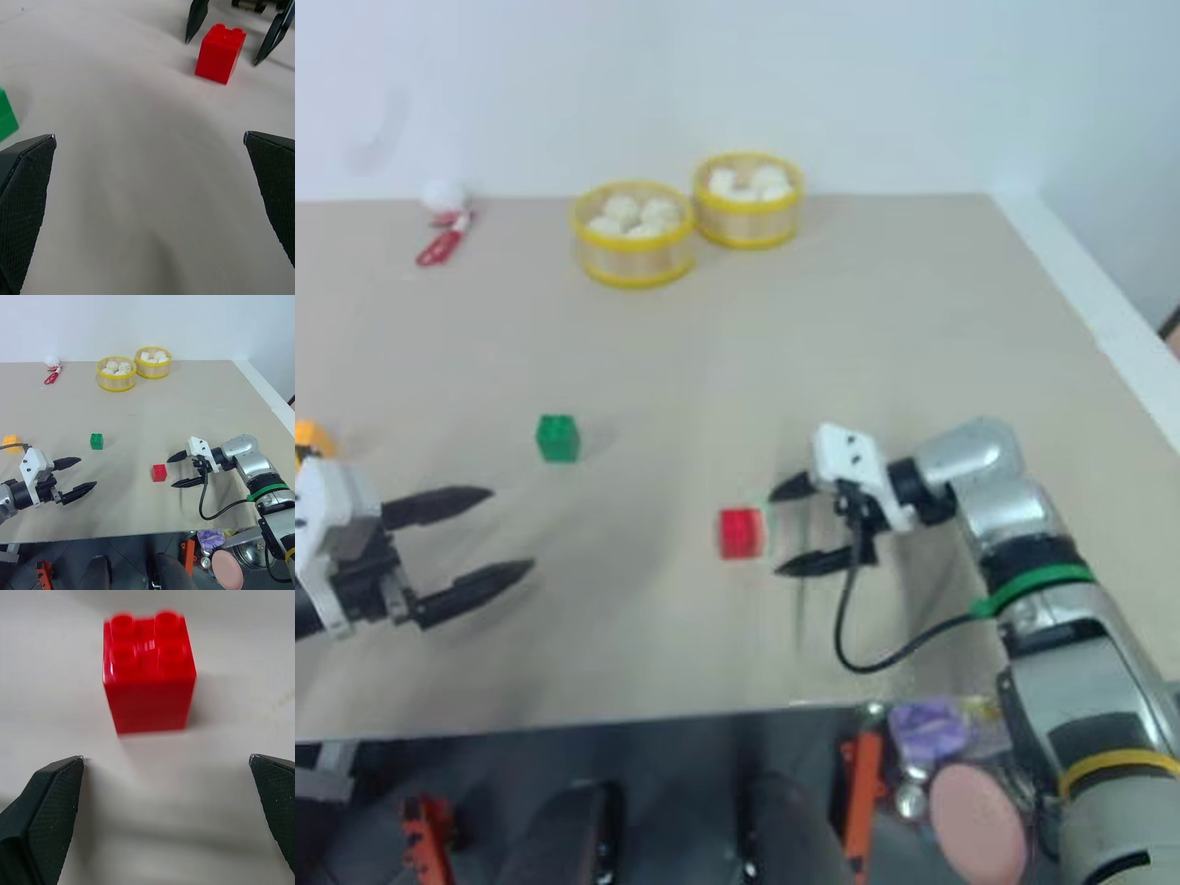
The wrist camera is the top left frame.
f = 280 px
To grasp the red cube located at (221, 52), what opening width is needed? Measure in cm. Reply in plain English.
To fit around the red cube located at (221, 52), the fingers should spread 3.3 cm.

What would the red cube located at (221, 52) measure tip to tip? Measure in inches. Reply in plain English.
In real life, the red cube located at (221, 52) is about 1.8 in long.

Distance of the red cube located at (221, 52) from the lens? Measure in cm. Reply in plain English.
The estimated depth of the red cube located at (221, 52) from the camera is 22.8 cm.

